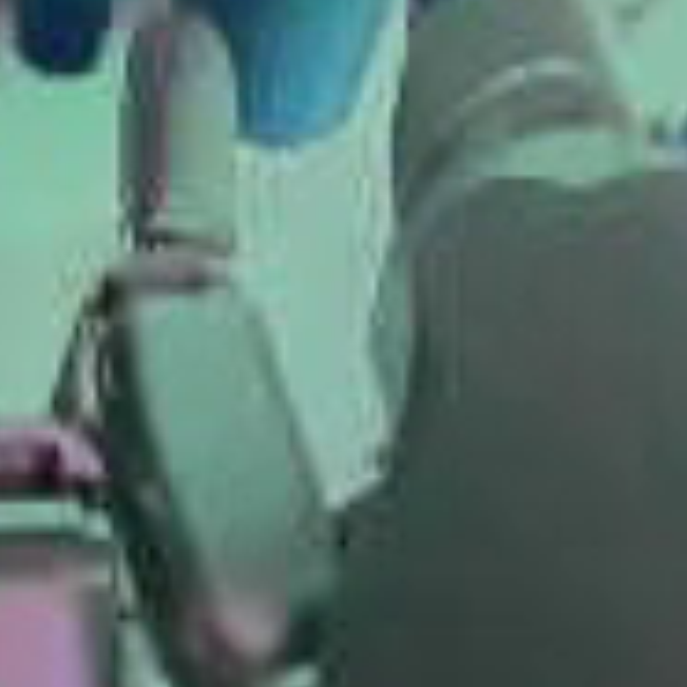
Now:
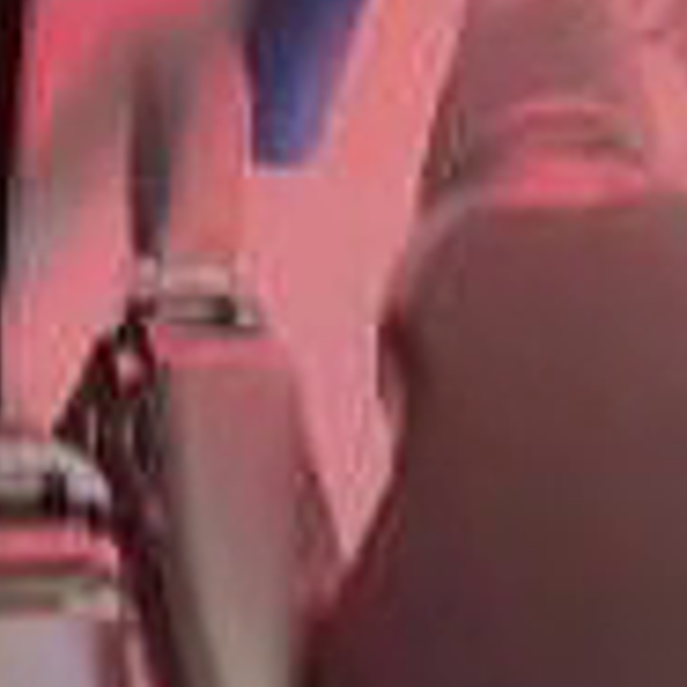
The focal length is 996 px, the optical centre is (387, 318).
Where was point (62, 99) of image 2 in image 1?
out of view
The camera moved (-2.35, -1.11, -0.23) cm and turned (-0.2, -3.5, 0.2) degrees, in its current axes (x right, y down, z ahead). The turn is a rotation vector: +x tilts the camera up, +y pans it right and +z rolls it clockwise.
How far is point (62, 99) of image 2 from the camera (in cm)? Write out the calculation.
Match in image 1: out of view, so can't triangulate
Depth by eye: about 12.4 cm
